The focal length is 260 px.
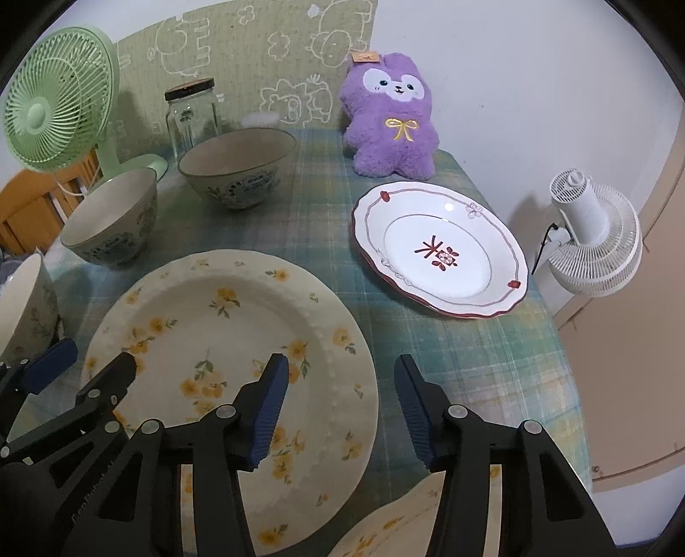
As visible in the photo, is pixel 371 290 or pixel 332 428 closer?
pixel 332 428

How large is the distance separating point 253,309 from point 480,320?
18.8 centimetres

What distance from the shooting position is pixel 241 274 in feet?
0.588

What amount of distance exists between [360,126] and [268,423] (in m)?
0.349

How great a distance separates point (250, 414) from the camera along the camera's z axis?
0.240ft

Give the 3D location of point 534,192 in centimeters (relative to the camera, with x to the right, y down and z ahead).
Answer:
(50.2, -26.2, 50.8)

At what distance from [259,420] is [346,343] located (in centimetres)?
8.6

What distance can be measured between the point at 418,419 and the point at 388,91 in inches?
14.50

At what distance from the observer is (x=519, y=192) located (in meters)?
0.514

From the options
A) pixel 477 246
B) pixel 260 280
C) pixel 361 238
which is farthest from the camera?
pixel 477 246

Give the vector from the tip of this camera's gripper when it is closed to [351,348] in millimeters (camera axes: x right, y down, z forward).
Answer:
(5, -5, 22)

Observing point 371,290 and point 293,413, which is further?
point 371,290

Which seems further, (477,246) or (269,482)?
(477,246)

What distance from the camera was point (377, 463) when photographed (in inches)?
5.49

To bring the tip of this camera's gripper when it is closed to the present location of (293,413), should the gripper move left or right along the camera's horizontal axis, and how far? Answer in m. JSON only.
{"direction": "left", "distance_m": 0.030}

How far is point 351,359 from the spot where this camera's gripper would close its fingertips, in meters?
0.019

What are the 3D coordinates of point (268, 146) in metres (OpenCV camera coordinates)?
(-0.082, -0.168, 0.260)

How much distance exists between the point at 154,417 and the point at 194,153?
0.866 feet

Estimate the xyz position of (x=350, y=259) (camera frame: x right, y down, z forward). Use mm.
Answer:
(9, -31, 238)

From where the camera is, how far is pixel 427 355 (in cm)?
18.6

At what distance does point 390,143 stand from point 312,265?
20.0cm

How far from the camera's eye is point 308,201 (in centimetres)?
28.7

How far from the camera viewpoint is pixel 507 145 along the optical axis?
1.360 feet

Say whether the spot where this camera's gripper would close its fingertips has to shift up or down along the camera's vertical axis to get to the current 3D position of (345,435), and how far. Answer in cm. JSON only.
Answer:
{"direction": "down", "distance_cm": 3.7}

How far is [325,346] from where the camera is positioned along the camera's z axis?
153mm

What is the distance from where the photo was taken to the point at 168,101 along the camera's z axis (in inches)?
8.75

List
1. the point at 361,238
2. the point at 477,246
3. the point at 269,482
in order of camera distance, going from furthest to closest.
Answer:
the point at 477,246 → the point at 361,238 → the point at 269,482
